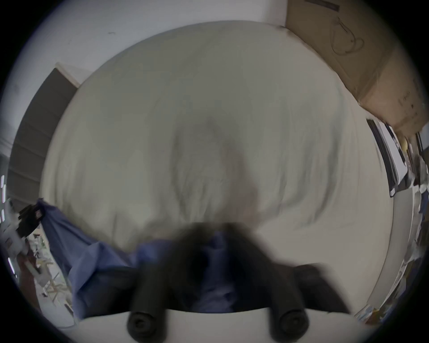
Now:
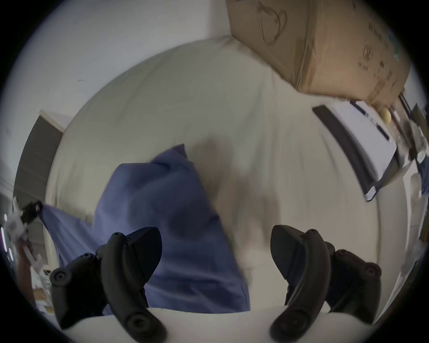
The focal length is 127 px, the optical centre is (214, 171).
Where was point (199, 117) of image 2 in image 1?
[308, 91]
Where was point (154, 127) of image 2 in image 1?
[265, 81]
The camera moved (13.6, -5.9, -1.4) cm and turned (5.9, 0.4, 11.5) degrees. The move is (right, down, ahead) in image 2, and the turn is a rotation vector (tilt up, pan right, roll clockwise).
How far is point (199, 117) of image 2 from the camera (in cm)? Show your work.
In image 1: (308, 91)
Lens distortion: too large to triangulate
Estimated depth ≈ 16.0 cm
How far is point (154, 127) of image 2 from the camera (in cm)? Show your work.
In image 1: (265, 81)
Lens distortion: too large to triangulate
Estimated depth ≈ 16.9 cm
